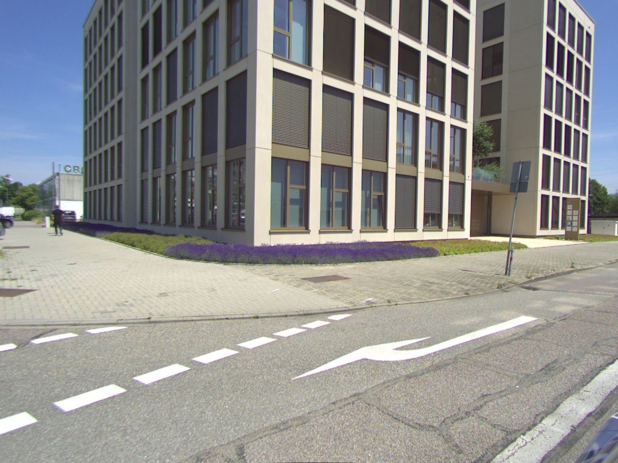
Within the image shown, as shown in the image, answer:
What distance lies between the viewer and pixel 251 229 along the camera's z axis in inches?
612

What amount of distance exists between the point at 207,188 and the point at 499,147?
29.0 meters

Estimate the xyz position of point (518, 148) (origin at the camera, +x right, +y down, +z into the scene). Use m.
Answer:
(19.20, -7.28, 34.65)

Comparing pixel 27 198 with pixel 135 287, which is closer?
pixel 135 287

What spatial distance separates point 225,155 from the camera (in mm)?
17557

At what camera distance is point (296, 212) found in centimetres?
1733

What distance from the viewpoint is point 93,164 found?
4203 centimetres

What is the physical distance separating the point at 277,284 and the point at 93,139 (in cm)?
4128

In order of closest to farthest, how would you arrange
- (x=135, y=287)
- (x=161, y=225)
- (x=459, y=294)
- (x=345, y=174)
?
(x=135, y=287) < (x=459, y=294) < (x=345, y=174) < (x=161, y=225)

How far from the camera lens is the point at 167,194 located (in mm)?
23953

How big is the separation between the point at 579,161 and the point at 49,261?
46202mm

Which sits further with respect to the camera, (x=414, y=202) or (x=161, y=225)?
(x=161, y=225)

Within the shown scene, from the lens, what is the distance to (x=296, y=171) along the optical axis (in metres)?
17.3

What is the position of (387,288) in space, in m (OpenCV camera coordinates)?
(1.89, 1.31, 9.17)

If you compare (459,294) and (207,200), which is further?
(207,200)

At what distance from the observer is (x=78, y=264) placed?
11.3 metres

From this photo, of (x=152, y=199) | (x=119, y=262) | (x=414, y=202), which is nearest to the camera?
(x=119, y=262)

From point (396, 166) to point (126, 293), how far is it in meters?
16.1

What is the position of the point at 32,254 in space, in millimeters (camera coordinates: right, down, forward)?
(-9715, 774, 13675)

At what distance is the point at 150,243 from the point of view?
15.1 m

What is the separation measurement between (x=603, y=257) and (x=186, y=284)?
19085 millimetres

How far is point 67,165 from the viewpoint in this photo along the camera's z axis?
61.6 m

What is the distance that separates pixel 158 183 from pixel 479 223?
89.8 feet
